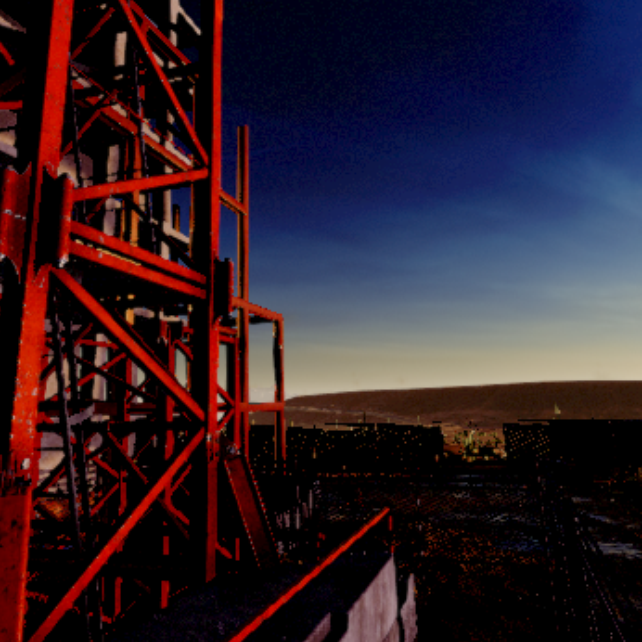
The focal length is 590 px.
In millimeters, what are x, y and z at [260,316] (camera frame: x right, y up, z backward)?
(-2762, 372, -26388)

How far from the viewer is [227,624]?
415 centimetres

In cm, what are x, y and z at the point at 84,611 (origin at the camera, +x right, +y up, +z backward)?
(-158, -187, -413)

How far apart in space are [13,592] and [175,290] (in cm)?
275

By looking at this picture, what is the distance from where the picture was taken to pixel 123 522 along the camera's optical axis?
432cm

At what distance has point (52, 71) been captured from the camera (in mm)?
3630

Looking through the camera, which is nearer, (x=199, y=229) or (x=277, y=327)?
(x=199, y=229)

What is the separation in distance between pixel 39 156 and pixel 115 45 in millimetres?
22571

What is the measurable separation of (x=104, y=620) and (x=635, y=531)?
1484cm

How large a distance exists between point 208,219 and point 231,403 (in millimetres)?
5613

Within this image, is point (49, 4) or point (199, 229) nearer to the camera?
point (49, 4)

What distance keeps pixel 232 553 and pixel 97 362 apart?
12.4 metres

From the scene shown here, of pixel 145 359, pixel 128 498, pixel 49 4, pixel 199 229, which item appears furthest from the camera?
pixel 128 498

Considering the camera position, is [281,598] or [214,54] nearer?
[281,598]

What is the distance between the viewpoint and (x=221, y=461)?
18.1ft

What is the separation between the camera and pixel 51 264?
12.0ft

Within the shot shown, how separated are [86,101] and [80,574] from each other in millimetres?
14300

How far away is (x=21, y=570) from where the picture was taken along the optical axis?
115 inches

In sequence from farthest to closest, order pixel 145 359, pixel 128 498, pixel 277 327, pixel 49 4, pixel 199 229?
pixel 277 327, pixel 128 498, pixel 199 229, pixel 145 359, pixel 49 4

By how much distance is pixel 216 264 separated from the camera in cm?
573

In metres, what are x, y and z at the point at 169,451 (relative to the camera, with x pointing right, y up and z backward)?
(-2.18, -1.79, -8.68)

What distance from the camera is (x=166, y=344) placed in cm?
878

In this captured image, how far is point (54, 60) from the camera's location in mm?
3648
